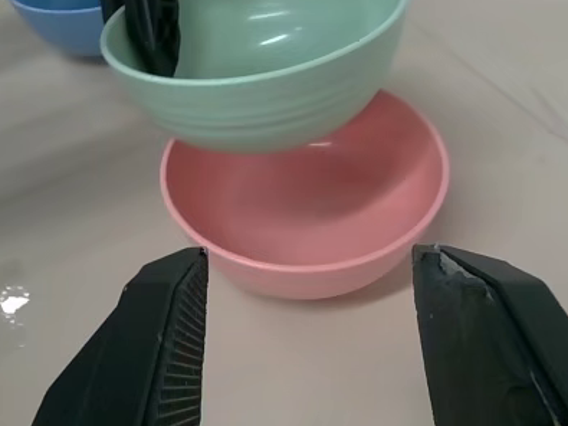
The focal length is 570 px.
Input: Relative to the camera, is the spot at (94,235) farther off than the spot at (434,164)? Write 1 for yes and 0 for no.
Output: 1
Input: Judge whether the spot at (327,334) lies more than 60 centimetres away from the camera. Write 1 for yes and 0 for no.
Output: 0
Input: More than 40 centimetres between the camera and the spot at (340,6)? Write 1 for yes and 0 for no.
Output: 0
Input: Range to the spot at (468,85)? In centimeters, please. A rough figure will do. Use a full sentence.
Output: The spot at (468,85) lies at roughly 39 centimetres from the camera.
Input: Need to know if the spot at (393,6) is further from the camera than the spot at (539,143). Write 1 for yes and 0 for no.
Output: 0
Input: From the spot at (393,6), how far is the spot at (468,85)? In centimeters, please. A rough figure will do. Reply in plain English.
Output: Straight-line distance, the spot at (393,6) to the spot at (468,85): 16 centimetres.
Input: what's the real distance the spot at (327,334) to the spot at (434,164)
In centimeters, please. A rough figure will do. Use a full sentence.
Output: The straight-line distance between the spot at (327,334) and the spot at (434,164) is 9 centimetres.
